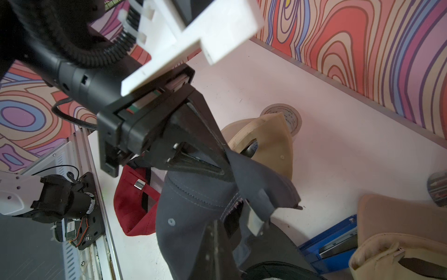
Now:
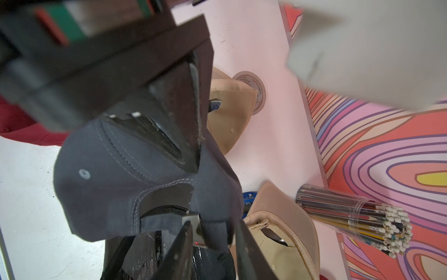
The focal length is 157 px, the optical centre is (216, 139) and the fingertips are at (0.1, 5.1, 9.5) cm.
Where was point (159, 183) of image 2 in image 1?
[221, 206]
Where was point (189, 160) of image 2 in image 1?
[224, 166]
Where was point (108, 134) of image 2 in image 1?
[174, 182]
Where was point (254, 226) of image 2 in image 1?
[379, 256]
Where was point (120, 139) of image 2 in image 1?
[181, 181]
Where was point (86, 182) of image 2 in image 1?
[175, 229]
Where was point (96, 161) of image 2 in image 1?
[174, 206]
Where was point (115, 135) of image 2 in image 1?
[178, 180]
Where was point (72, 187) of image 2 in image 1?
[169, 240]
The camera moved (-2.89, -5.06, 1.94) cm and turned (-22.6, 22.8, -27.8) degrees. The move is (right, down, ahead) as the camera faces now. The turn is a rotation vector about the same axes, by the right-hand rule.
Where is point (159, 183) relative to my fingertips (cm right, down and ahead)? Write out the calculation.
Match in image 1: (221, 206)
Lens distortion: small
Corrected for the turn = (221, 206) rotated by (22.6, -22.8, 27.8) degrees = (141, 124)
Disparity in y = 124 - 183 = -59 px
Pixels from centre = 124 - 139 = -15 px
Depth = (focal length · move down - pixels from centre · move ahead) / disparity = (157 · (-5.06) - (-15) · 1.94) / (-59) = (-794.42 - (-29.1)) / (-59) = -765.32 / (-59) = 13.0 cm
Right of the camera ≈ -4.7 cm
Down from the camera ≈ 3.4 cm
Offset = (right, down, depth) - fingertips = (-4.7, 3.4, 13.0) - (0.1, 5.1, 9.5) = (-4.8, -1.7, 3.5) cm
Between the fingers? no
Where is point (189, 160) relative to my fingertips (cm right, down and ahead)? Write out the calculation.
Match in image 1: (224, 166)
Lens distortion: small
Corrected for the turn = (224, 166) rotated by (22.6, -22.8, 27.8) degrees = (162, 89)
Disparity in y = 89 - 160 = -71 px
Pixels from centre = 89 - 139 = -50 px
Depth = (focal length · move down - pixels from centre · move ahead) / disparity = (157 · (-5.06) - (-50) · 1.94) / (-71) = (-794.42 - (-97)) / (-71) = -697.42 / (-71) = 9.8 cm
Right of the camera = (x - centre x) · depth / focal length = (189 - 216) · 9.8 / 157 = -1.7 cm
Down from the camera = (y - centre y) · depth / focal length = (160 - 139) · 9.8 / 157 = 1.3 cm
Offset = (right, down, depth) - fingertips = (-1.7, 1.3, 9.8) - (0.1, 5.1, 9.5) = (-1.8, -3.8, 0.3) cm
Between the fingers? no
